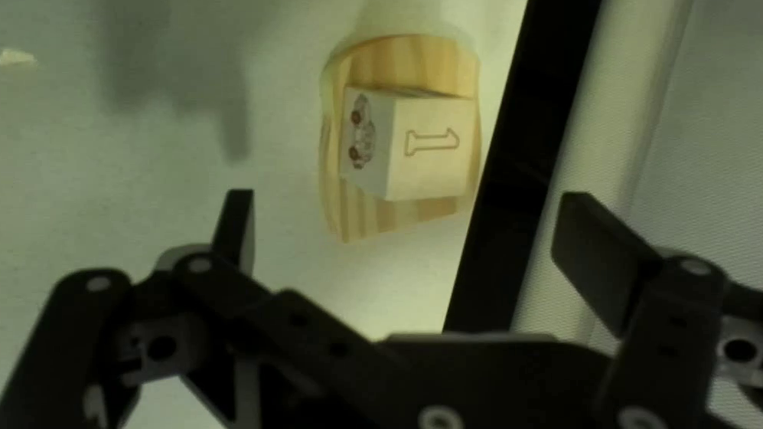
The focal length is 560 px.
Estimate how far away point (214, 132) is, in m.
0.180
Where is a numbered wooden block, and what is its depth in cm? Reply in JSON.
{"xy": [412, 141], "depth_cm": 16.5}
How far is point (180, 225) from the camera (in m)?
0.184
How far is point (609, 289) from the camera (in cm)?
13.3
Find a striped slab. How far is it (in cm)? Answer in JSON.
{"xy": [412, 62], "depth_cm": 19.6}
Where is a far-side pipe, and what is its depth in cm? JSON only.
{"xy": [617, 100], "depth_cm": 26.4}
